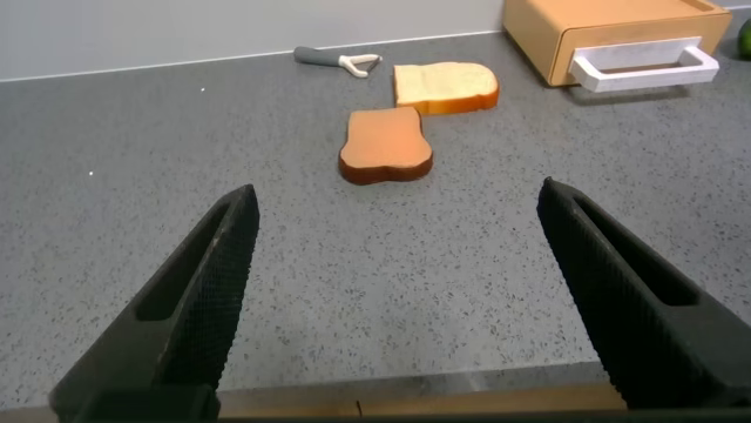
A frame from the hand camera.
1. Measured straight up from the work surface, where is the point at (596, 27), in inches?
It's 3.0 in up.
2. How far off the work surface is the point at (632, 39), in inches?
Its height is 2.3 in.
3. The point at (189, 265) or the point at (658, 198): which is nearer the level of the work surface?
The point at (658, 198) is lower.
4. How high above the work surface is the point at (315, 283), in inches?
Its height is 0.0 in.
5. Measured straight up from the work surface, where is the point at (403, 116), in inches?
It's 0.9 in up.
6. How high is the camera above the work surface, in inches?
It's 10.2 in up.
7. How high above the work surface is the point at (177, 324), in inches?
Its height is 7.7 in.
